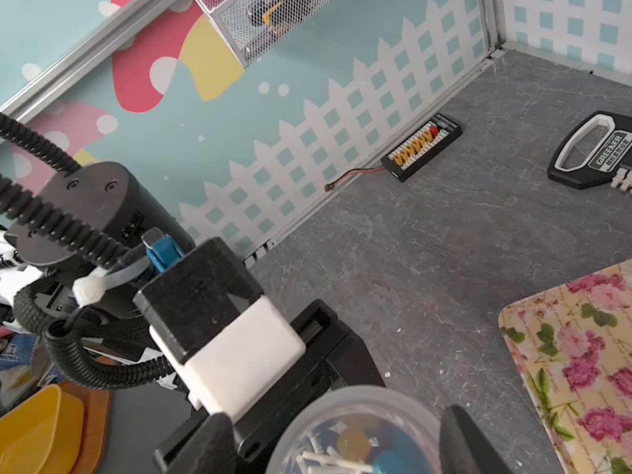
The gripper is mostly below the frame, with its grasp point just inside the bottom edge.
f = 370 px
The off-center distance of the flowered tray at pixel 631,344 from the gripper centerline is 32 centimetres to the right.
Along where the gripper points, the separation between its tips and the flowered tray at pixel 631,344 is 25 centimetres.
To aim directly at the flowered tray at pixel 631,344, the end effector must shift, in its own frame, down.
